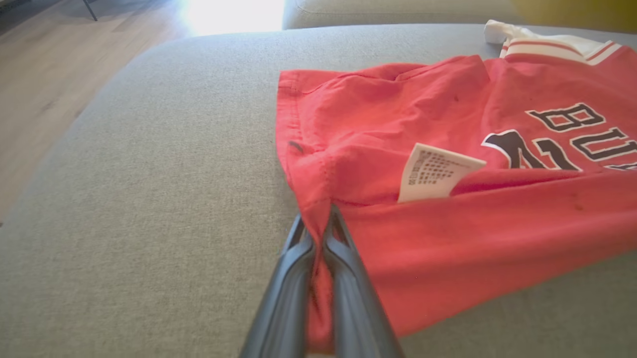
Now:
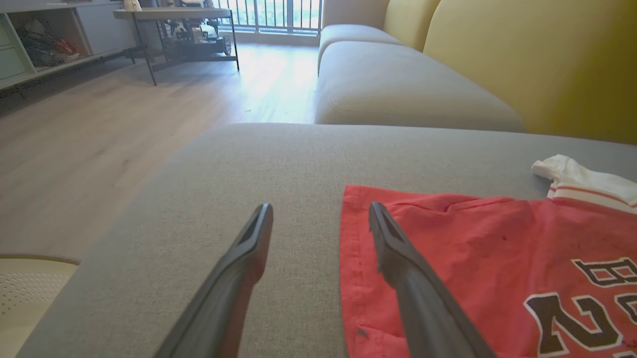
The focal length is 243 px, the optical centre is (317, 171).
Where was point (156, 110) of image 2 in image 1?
[101, 49]
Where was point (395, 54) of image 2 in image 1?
out of view
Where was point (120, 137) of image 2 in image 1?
[67, 86]
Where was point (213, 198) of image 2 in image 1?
[142, 126]
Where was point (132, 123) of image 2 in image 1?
[77, 68]
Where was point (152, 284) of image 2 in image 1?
[70, 236]
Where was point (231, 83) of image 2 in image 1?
[185, 6]
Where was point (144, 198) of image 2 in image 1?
[63, 138]
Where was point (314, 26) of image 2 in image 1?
out of view
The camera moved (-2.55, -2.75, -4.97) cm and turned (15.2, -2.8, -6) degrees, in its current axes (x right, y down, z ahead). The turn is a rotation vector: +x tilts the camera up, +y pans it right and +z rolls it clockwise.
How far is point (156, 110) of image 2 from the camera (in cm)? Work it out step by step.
Match in image 1: (101, 49)
Lens distortion: too large to triangulate
Depth by eye ~ 135.9 cm
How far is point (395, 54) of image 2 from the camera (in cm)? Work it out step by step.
Match in image 1: out of view, so can't triangulate
Depth by eye ~ 110.3 cm
